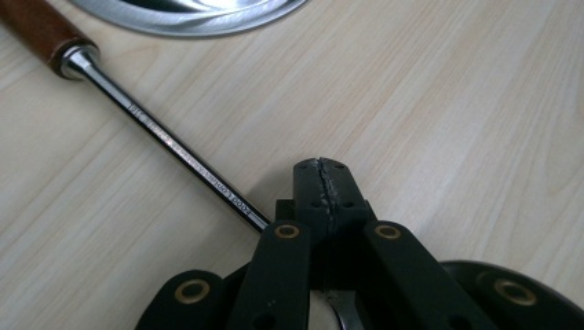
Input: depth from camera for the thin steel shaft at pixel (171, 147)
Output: 10.8 cm
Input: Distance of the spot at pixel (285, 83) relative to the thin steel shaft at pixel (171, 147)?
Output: 5.3 cm
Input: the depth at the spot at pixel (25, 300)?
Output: 9.6 cm
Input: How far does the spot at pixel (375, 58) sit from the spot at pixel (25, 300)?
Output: 15.8 cm
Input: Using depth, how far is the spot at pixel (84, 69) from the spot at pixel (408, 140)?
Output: 12.7 cm
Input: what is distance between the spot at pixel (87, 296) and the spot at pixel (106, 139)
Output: 5.5 cm
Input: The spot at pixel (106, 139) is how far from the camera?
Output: 11.1 cm
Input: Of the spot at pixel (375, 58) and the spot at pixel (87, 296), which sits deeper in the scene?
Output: The spot at pixel (375, 58)
